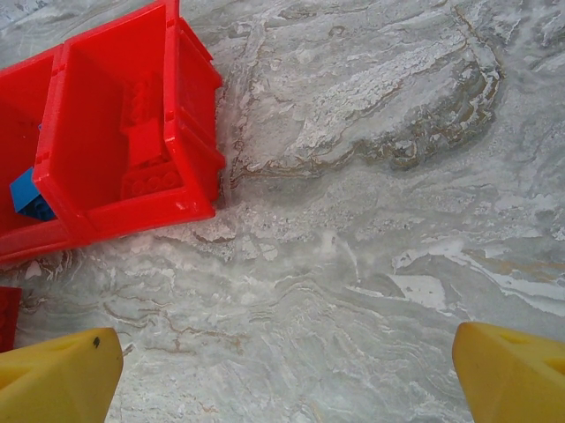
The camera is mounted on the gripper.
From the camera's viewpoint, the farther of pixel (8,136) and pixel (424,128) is pixel (8,136).
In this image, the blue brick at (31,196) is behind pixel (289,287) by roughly 3 in.
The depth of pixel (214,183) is 11 in.
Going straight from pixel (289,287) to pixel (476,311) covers 5 in.
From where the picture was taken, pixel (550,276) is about 8 in away.
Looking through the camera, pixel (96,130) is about 12 in away.
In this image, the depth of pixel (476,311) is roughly 8 in.
